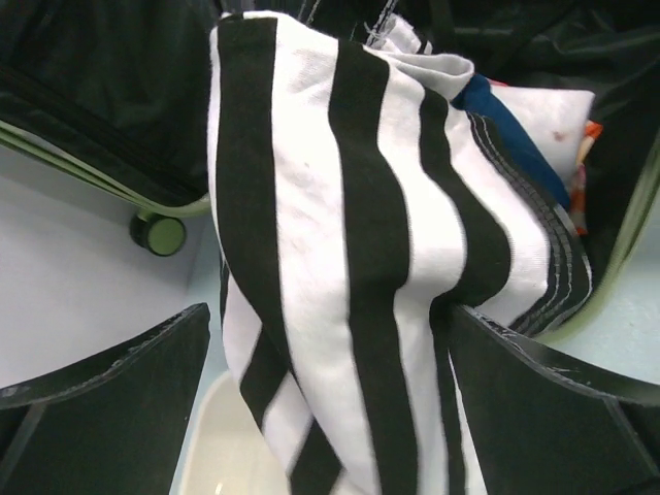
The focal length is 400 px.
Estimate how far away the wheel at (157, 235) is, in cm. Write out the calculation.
Physical size ~ 6.9 cm
Endpoints: (131, 235), (186, 235)
Size in pixels = 186 - 131 = 55 px
Depth = focal length * physical size / size in pixels = 400 * 6.9 / 55 = 50.2 cm
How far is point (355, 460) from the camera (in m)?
0.118
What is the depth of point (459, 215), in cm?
12.4
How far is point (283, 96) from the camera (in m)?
0.114
